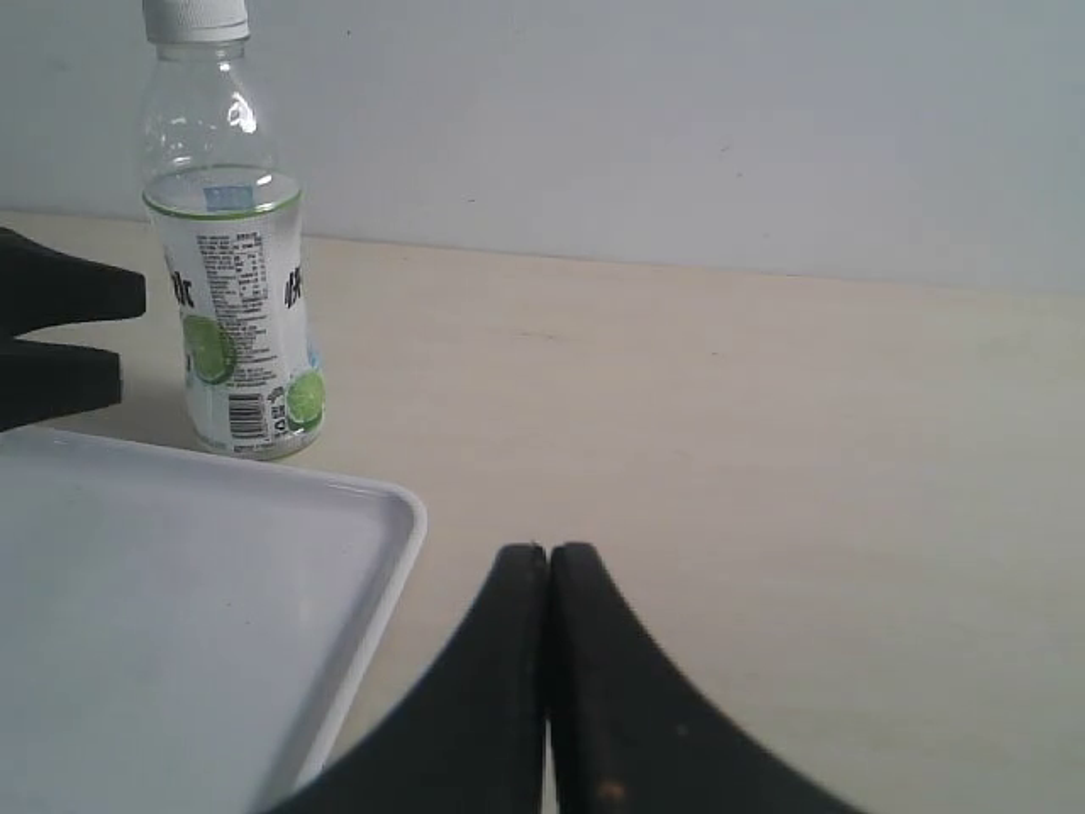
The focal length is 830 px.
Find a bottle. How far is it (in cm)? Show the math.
Location: (228, 306)
Opposite edges: (159, 240), (300, 210)
Span in pixels = √((300 − 159)² + (240 − 210)²) = 144 px
Physical span ≈ 6.5 cm
Depth = focal length × physical span ÷ span in pixels = 830 × 6.5 ÷ 144 = 37.5 cm
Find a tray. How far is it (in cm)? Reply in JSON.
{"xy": [168, 596], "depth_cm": 36.8}
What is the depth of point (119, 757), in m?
0.302
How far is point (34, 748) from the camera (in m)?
0.303
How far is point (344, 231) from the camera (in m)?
0.731
